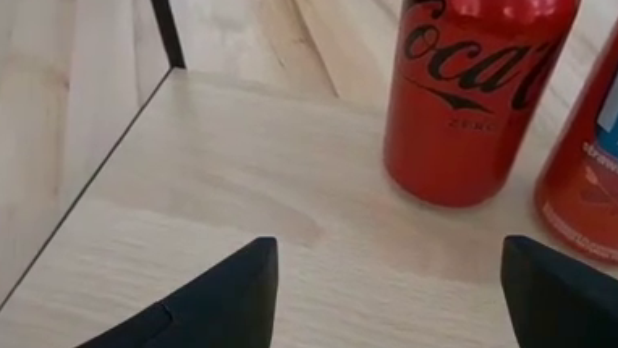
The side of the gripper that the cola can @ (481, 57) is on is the right.
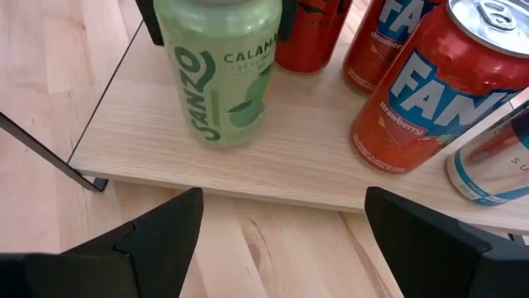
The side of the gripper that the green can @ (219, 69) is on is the left.
